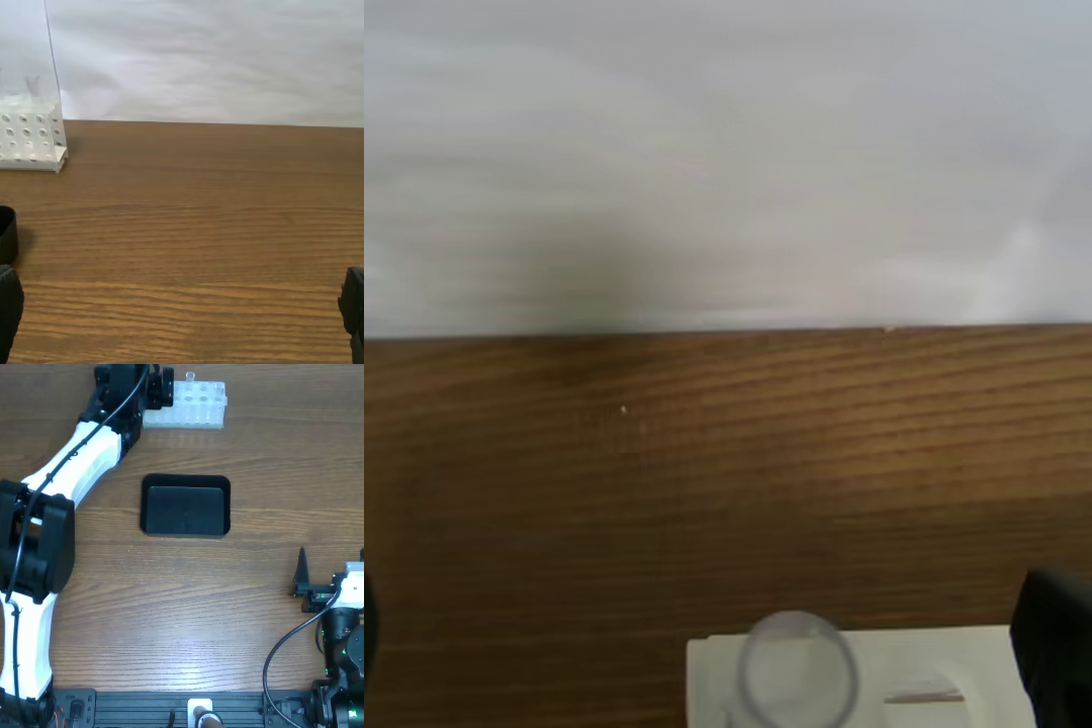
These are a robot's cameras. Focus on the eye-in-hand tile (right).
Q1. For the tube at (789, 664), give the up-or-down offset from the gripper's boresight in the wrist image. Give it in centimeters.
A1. down by 10.1

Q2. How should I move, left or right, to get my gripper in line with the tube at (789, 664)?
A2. right

